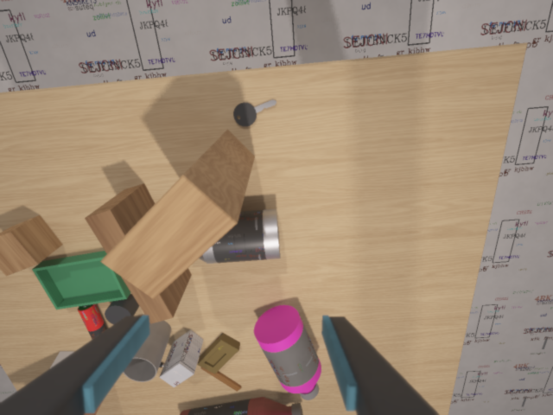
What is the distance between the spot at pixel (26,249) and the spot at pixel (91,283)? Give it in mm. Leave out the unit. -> 91
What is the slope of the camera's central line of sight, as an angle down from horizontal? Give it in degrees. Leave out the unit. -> 67
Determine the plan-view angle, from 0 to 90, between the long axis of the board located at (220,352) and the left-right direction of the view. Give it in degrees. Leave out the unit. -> 52
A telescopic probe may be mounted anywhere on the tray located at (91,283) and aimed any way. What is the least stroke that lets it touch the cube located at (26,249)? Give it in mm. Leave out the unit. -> 10
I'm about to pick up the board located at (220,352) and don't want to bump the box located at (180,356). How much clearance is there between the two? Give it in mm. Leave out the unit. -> 14
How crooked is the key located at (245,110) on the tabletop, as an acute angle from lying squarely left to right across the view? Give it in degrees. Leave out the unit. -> 39
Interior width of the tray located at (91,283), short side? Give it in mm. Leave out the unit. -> 59
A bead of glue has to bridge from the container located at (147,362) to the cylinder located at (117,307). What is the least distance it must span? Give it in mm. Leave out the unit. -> 23
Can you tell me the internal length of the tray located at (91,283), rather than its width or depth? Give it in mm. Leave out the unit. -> 92
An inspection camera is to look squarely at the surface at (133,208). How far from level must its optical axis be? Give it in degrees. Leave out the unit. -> 0
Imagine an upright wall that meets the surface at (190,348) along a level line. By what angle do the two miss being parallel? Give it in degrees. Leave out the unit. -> 0
